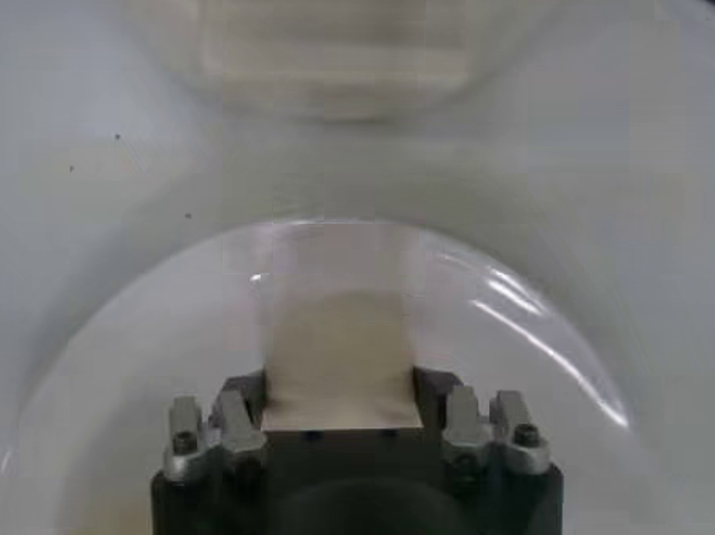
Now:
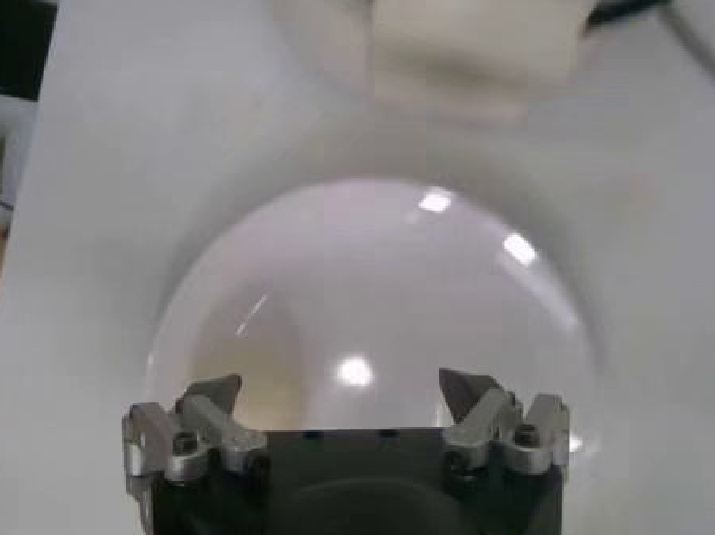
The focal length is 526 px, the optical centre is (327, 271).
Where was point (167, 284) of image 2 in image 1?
[22, 408]
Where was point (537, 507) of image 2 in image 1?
on the gripper
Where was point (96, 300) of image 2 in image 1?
out of view
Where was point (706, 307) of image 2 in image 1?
out of view
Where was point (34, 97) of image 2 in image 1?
out of view
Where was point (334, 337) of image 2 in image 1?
hidden
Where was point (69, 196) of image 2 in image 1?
out of view
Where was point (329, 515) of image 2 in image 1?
on the gripper
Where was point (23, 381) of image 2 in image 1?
out of view
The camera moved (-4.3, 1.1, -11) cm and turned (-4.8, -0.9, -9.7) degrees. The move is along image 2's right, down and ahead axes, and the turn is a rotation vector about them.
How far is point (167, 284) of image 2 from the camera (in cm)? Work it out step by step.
Same point in image 1: (22, 408)
Lens distortion: small
Without the rotation = (22, 408) rotated by (4.8, 0.9, 9.7) degrees = (22, 310)
Parallax in x = 22 - 167 = -145 px
Pixels from centre = 22 - 327 = -305 px
Depth = (focal length * move right - pixels from centre * move ahead) / parallax = (526 * (-4.3) - (-305) * (-11)) / (-145) = (-2261.8 - 3355) / (-145) = -5616.8 / (-145) = 38.7 cm
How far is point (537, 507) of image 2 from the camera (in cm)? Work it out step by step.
Same point in image 1: it moves with the camera, so can't triangulate
Estimated depth: about 13.6 cm
